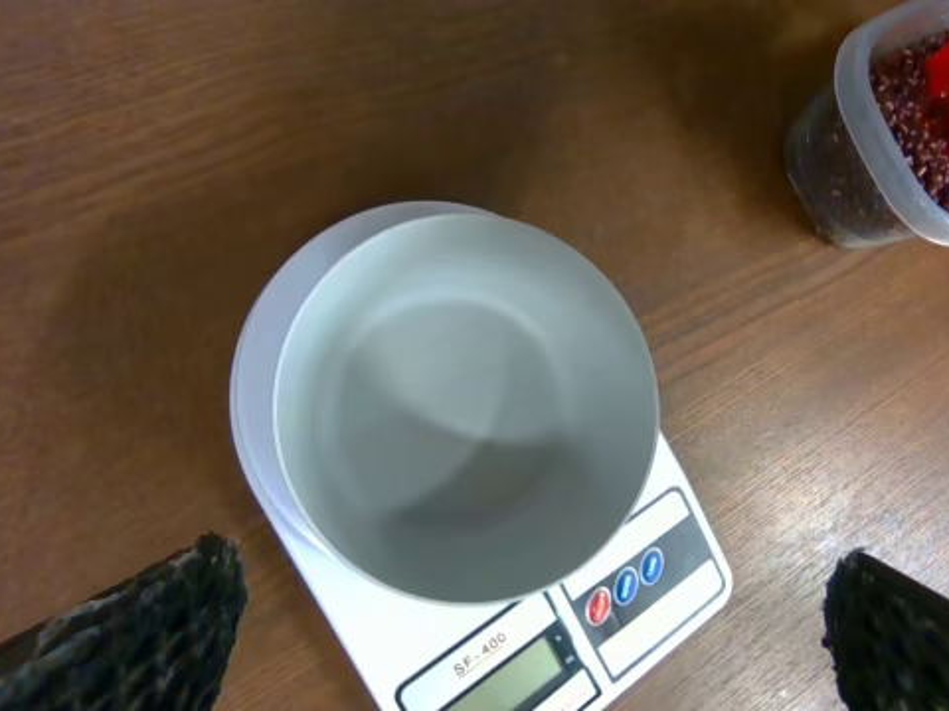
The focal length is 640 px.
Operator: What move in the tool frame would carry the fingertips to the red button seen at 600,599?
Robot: right: 0.9in, down: 5.3in, forward: 4.9in
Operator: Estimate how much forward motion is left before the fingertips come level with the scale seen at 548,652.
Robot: 4.2in
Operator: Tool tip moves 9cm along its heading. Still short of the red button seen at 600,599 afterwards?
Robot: yes
